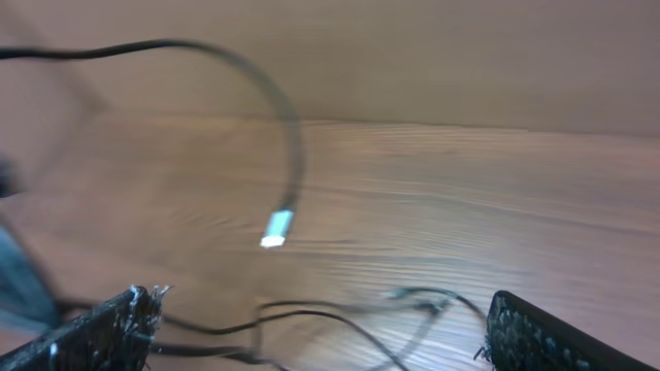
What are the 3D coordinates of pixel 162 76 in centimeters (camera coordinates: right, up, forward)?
(-37.4, 24.4, 75.5)

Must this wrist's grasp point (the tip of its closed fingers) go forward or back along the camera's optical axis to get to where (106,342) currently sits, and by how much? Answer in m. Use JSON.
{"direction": "back", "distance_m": 0.022}

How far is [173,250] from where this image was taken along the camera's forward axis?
2.054ft

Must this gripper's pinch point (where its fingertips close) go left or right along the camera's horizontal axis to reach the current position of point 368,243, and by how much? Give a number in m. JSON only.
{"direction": "right", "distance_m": 0.067}

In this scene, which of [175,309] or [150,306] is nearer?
[150,306]

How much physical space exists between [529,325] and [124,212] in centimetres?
79.8

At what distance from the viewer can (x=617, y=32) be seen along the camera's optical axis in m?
0.413

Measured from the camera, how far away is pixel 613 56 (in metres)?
0.437

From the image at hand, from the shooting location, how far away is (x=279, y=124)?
2.425 feet

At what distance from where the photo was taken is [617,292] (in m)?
0.419

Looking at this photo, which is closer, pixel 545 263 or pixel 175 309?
pixel 545 263

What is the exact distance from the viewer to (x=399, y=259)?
51.2 centimetres

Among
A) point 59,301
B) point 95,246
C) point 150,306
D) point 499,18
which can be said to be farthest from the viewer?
point 95,246

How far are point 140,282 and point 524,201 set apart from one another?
2.192ft

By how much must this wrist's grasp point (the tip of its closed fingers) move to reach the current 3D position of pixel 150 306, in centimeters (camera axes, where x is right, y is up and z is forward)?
(-4.8, 0.1, -0.4)

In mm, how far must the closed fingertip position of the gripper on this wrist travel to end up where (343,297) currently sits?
430

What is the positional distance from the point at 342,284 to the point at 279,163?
0.284 metres

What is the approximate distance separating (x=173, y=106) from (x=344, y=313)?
0.672 meters

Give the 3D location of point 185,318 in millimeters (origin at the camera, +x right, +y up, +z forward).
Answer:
(-234, -222, 547)

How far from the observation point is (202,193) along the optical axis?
688 millimetres

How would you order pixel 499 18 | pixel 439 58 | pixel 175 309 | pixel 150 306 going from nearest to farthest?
pixel 150 306 < pixel 499 18 < pixel 439 58 < pixel 175 309

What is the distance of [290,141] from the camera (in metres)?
0.703

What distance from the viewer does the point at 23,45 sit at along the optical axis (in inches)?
30.74

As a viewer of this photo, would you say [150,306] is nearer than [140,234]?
Yes

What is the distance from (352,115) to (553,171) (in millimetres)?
365

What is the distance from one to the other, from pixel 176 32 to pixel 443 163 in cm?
55.1

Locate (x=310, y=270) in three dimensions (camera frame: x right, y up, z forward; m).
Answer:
(-0.026, -0.139, 0.538)
